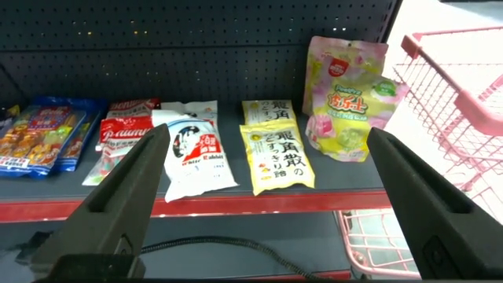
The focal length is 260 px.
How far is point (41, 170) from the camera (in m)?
0.496
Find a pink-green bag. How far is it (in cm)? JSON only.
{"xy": [345, 102], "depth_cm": 49.9}
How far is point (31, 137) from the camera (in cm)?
54.9
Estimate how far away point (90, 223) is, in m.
0.074
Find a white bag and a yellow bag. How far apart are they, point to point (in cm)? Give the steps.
White bag: pixel (192, 149), depth ≈ 51.1 cm
Yellow bag: pixel (274, 157), depth ≈ 53.7 cm
Difference in the image plane ≈ 16.5 cm
Depth difference = 53.7 - 51.1 = 2.6 cm
Total distance = √(difference in the image plane² + depth difference²) = √(16.5² + 2.6²) = 16.7 cm
